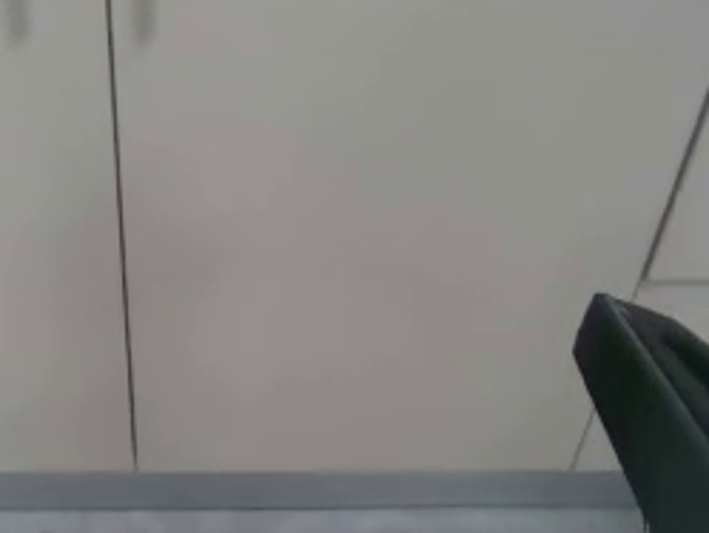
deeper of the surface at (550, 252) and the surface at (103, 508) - The surface at (103, 508).
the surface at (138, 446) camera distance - 84 cm.
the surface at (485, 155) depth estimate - 72 cm.
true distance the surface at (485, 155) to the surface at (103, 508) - 54 cm.
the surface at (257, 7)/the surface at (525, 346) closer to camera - The surface at (257, 7).
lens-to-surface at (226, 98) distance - 66 cm.
